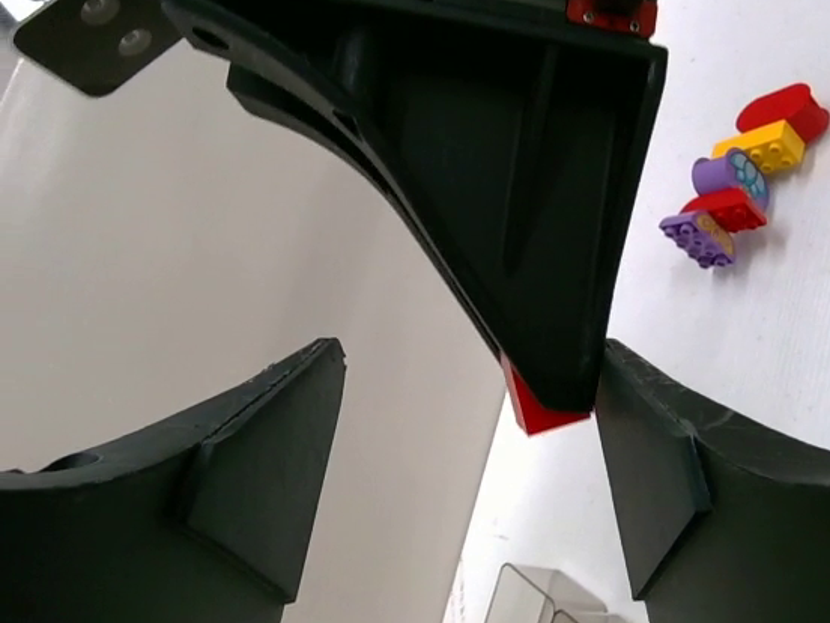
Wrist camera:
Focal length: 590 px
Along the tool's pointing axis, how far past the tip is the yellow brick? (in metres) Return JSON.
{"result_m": 0.288}
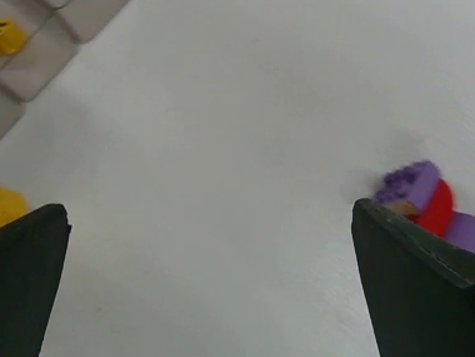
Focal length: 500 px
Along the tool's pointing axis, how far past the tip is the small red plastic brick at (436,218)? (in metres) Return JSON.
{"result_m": 0.097}
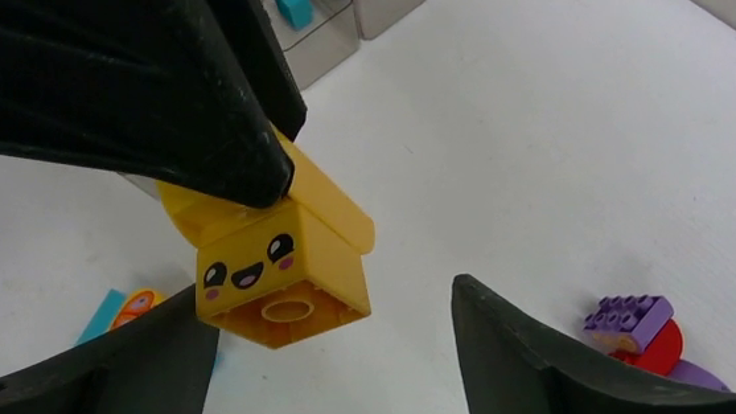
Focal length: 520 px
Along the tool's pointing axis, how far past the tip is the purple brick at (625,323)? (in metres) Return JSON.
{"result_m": 0.070}
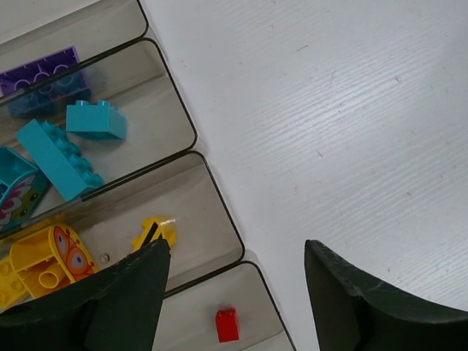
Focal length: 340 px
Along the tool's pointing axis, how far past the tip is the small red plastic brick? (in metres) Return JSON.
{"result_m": 0.017}
